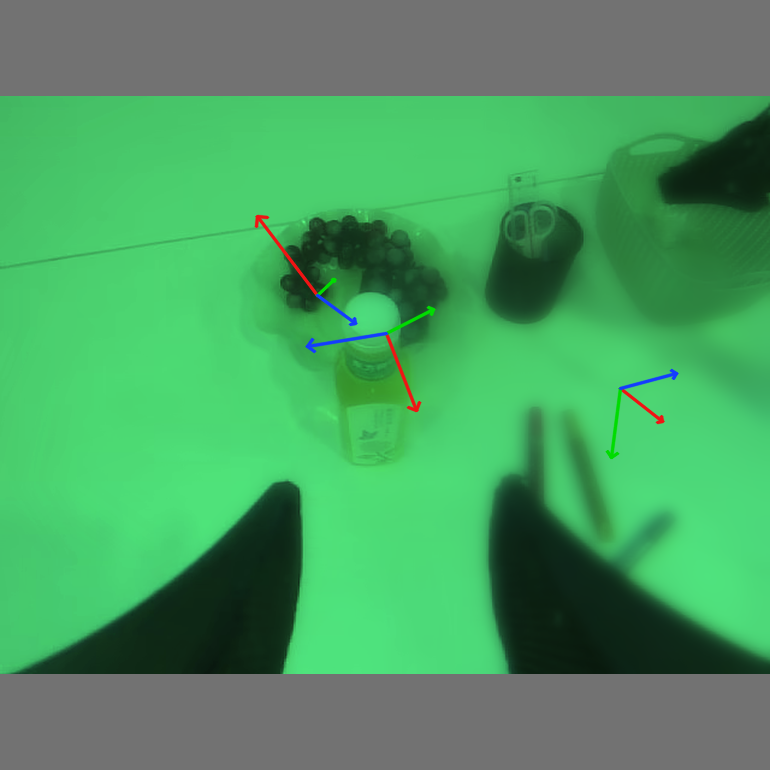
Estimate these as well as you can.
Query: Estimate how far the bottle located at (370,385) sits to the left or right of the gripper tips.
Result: 0.6 in left.
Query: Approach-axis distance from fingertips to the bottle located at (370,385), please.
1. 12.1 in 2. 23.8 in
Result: 1.
